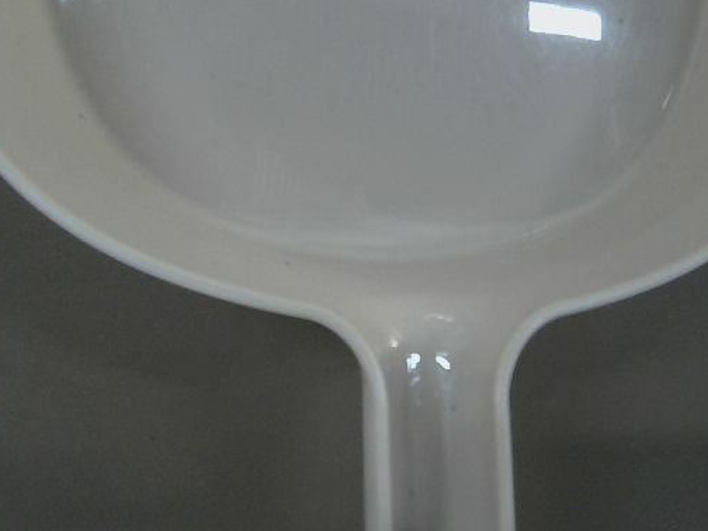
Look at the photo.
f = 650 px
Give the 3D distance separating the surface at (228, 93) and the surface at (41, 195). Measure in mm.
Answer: About 76 millimeters.
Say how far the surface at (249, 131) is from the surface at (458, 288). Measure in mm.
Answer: About 81 millimeters.
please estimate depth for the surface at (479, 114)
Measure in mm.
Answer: About 197 millimeters.
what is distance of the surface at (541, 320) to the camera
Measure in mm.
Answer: About 137 millimeters.
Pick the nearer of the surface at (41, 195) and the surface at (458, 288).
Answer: The surface at (41, 195).
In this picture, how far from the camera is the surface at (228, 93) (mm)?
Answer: About 192 millimeters.
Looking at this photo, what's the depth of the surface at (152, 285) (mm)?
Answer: About 202 millimeters.
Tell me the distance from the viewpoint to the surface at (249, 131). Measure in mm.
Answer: About 191 millimeters.
